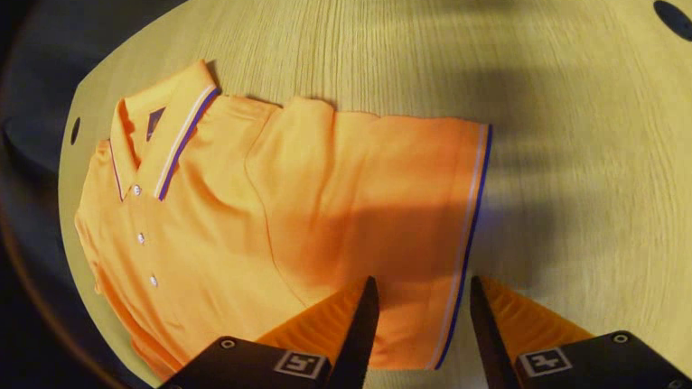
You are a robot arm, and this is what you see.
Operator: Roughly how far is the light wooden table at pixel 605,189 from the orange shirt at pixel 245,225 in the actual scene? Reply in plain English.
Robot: The distance from the light wooden table at pixel 605,189 to the orange shirt at pixel 245,225 is 0.206 m.
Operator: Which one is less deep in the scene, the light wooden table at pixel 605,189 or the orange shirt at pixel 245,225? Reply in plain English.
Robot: Of the light wooden table at pixel 605,189 and the orange shirt at pixel 245,225, the one in front from the camera's view is the light wooden table.
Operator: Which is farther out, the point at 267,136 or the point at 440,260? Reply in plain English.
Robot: Looking at the point at 267,136 and the point at 440,260, the one further back is the point at 267,136.
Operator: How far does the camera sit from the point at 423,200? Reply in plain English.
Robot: In camera coordinates, the point at 423,200 has a depth of 0.141 m.
